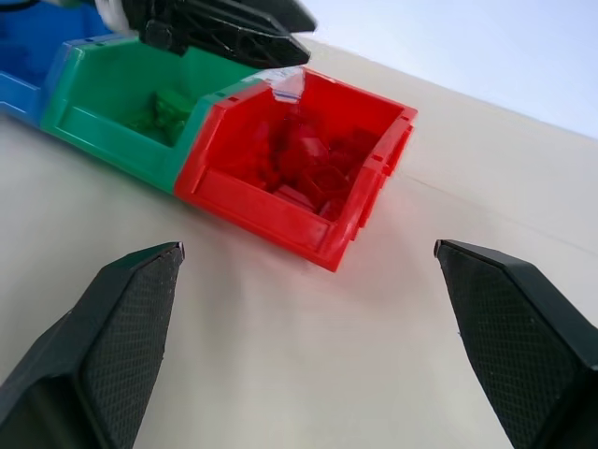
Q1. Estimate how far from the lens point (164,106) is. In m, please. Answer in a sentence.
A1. That's 0.327 meters.

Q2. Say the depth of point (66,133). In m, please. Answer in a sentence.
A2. I'd say 0.263 meters.

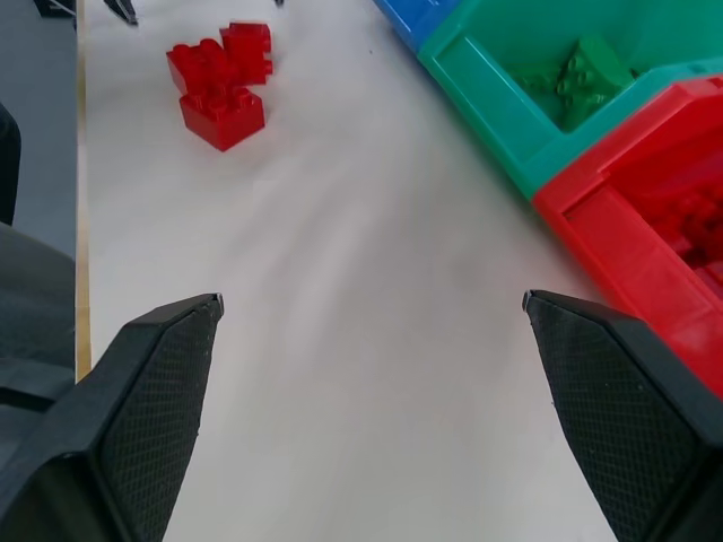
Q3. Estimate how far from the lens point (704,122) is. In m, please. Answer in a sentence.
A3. That's 0.178 meters.

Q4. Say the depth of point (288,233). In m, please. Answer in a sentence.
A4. I'd say 0.215 meters.

